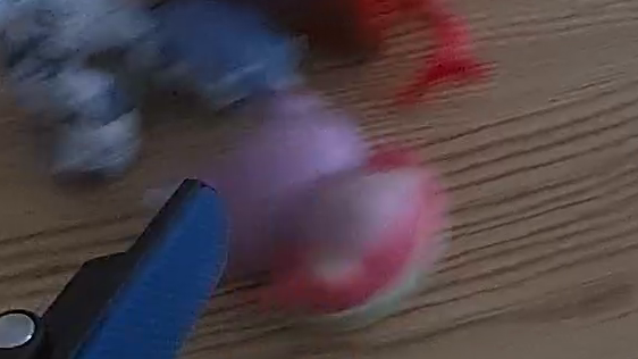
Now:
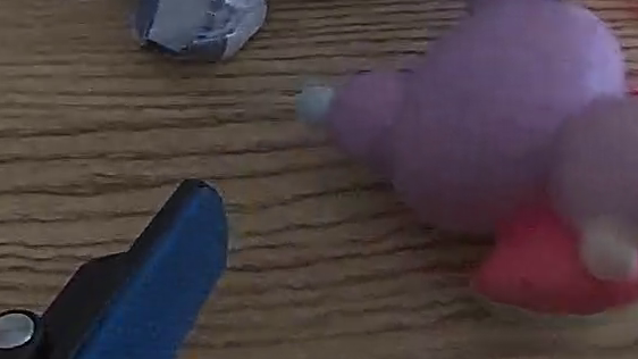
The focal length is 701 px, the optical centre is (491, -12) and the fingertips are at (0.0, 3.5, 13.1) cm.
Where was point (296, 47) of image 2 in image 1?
[165, 162]
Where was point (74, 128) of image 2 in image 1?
[20, 237]
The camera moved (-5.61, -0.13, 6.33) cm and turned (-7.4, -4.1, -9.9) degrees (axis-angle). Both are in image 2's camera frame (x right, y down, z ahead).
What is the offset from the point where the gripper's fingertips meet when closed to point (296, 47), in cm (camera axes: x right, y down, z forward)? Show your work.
Same point in image 1: (165, 162)
Lens distortion: too large to triangulate
Estimated depth ≈ 16.1 cm
Right of the camera = (x - centre x) · depth / focal length = (296 - 491) · 16.1 / 701 = -4.5 cm
Down from the camera = (y - centre y) · depth / focal length = (47 - (-12)) · 16.1 / 701 = 1.4 cm
Offset = (right, down, depth) - fingertips = (-4.5, 1.4, 16.1) - (0.0, 3.5, 13.1) = (-4.5, -2.1, 3.0) cm
If I closed now, would that point be between the fingertips? no
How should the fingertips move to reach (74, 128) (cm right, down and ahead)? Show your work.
Same point in image 1: (20, 237)
Lens distortion: too large to triangulate
Estimated depth ≈ 13.7 cm
Right of the camera ≈ -9.5 cm
Down from the camera ≈ 3.2 cm
Offset = (right, down, depth) - fingertips = (-9.5, 3.2, 13.7) - (0.0, 3.5, 13.1) = (-9.5, -0.3, 0.6) cm
If I closed now, would that point be between the fingertips? no
